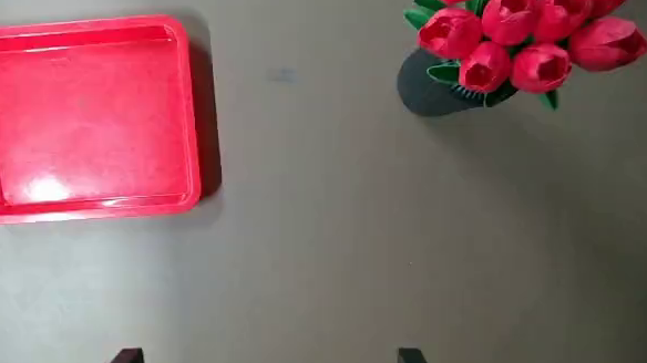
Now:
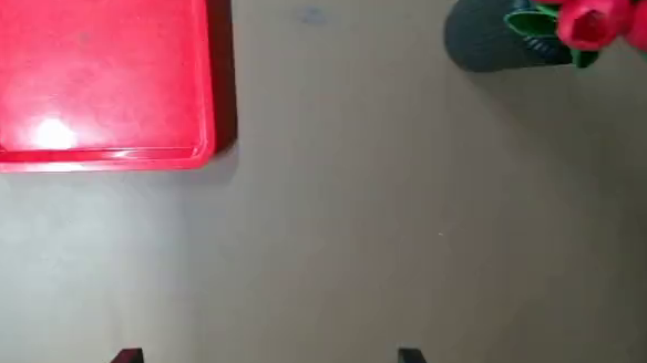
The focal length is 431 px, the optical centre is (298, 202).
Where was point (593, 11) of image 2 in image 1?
[478, 64]
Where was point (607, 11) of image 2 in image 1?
[487, 63]
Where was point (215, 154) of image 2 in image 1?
[202, 198]
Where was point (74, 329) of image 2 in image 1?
out of view
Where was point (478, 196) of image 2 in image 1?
[441, 226]
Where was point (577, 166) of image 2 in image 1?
[527, 194]
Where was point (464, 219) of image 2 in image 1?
[431, 248]
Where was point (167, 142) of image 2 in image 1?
[158, 190]
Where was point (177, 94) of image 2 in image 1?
[166, 147]
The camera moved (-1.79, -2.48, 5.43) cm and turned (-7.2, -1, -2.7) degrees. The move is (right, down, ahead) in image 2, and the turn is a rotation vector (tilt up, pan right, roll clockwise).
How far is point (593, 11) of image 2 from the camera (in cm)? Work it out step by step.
Match in image 1: (478, 64)
Lens distortion: small
With the camera's turn undone = (478, 64) rotated by (7.2, 1, 2.7) degrees = (504, 10)
Shift in x = 504 - 593 = -89 px
Pixels from centre = 504 - 298 = 206 px
Depth = (focal length × move right - pixels from centre × move ahead) / shift = (431 × (-1.79) - 206 × 5.43) / (-89) = (-771.49 - 1118.58) / (-89) = -1890.07 / (-89) = 21.2 cm
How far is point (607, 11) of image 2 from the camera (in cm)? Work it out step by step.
Match in image 1: (487, 63)
Lens distortion: small
With the camera's turn undone = (487, 63) rotated by (7.2, 1, 2.7) degrees = (514, 9)
Shift in x = 514 - 607 = -93 px
Pixels from centre = 514 - 298 = 216 px
Depth = (focal length × move right - pixels from centre × move ahead) / shift = (431 × (-1.79) - 216 × 5.43) / (-93) = (-771.49 - 1172.88) / (-93) = -1944.37 / (-93) = 20.9 cm
